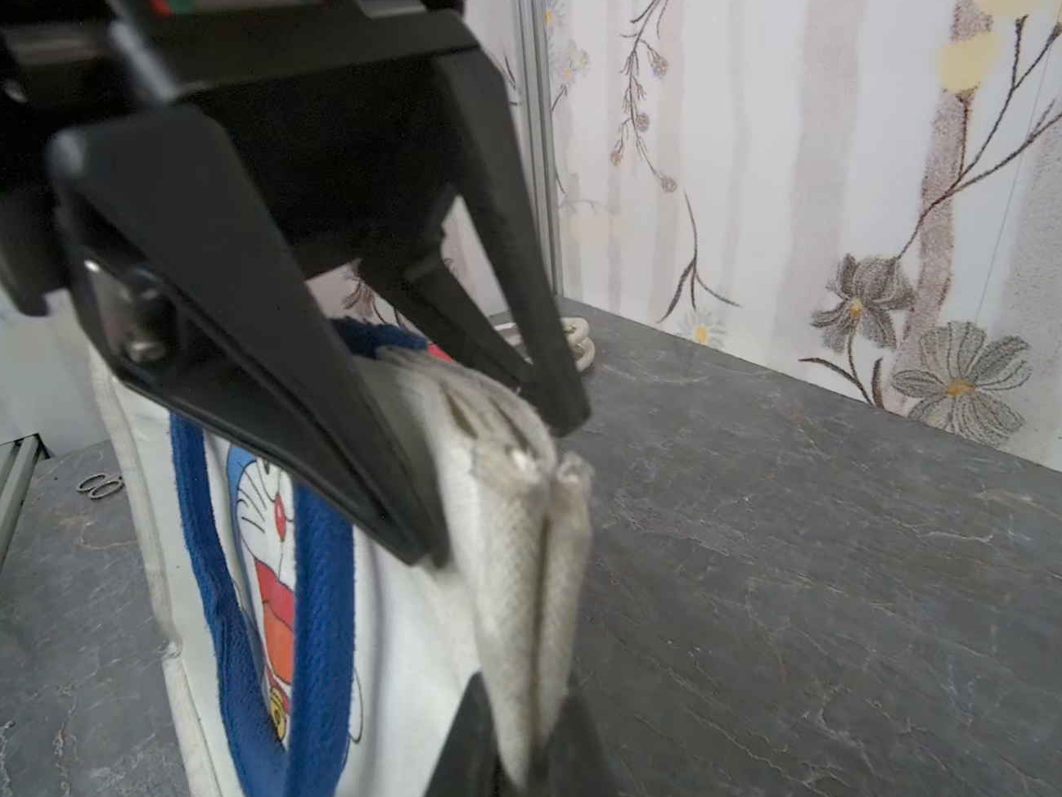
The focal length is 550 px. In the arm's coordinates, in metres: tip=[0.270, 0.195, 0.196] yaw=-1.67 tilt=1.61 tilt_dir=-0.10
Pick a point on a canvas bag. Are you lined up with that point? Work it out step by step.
Canvas bag: pixel (331, 645)
Spot straight below the gripper: (518, 709)
Gap right in the picture: about -0.045 m
Gap up in the picture: about 0.028 m
Picture right, in the arm's axes = (cos(yaw), sin(yaw)) = (cos(-1.67), sin(-1.67)) = (-0.099, -0.995)
Picture up, in the arm's axes = (-sin(yaw), cos(yaw)) = (0.995, -0.099)
Move = gap right * picture right + gap up * picture up = -0.045 * (-0.099, -0.995) + 0.028 * (0.995, -0.099) = (0.032, 0.042) m
Goal = tip + move = (0.270, 0.195) + (0.032, 0.042) = (0.302, 0.237) m
Distance to move = sqrt(0.032^2 + 0.042^2) = 0.053 m
Lined up (within 0.02 m)? 0.053 >= 0.02, so no
